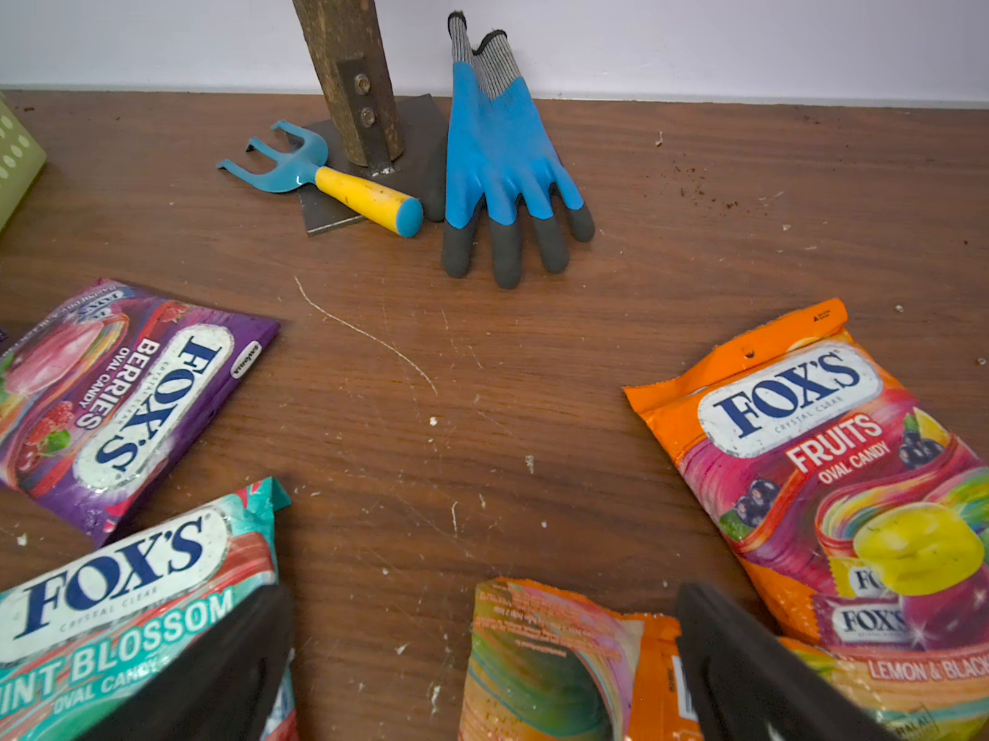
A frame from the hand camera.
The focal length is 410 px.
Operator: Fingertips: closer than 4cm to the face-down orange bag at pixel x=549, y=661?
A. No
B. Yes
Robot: A. No
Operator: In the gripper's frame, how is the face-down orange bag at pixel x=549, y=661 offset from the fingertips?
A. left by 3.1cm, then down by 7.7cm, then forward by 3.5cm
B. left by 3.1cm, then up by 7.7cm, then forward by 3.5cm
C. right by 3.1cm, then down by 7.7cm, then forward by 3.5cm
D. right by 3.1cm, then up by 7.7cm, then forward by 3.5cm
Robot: C. right by 3.1cm, then down by 7.7cm, then forward by 3.5cm
